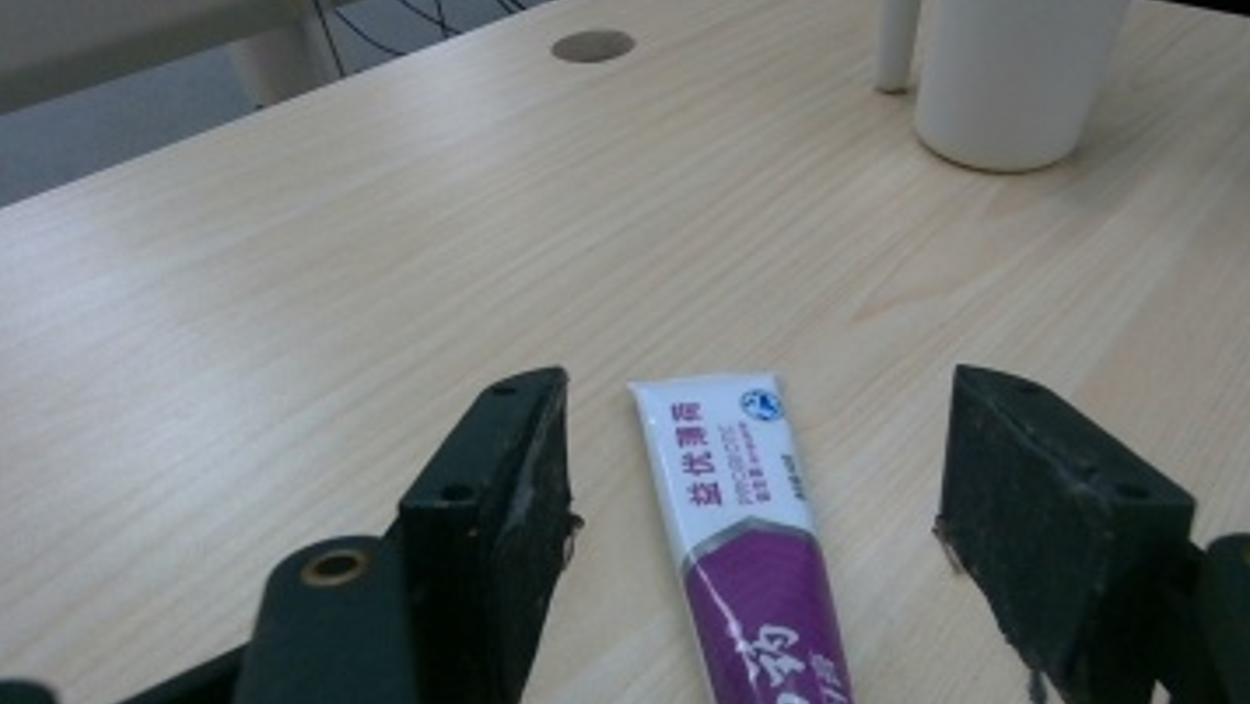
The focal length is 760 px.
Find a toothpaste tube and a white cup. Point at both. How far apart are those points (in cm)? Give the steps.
Toothpaste tube: pixel (719, 443), depth ~ 19.9 cm
White cup: pixel (1027, 5), depth ~ 26.7 cm
Difference across the image ~ 18.5 cm
Depth difference = 26.7 - 19.9 = 6.8 cm
Straight-line distance = sqrt(difference across the image**2 + depth difference**2) = sqrt(18.5**2 + 6.8**2) = 19.7 cm
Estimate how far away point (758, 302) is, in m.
0.26
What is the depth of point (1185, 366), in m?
0.23
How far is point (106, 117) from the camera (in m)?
1.86
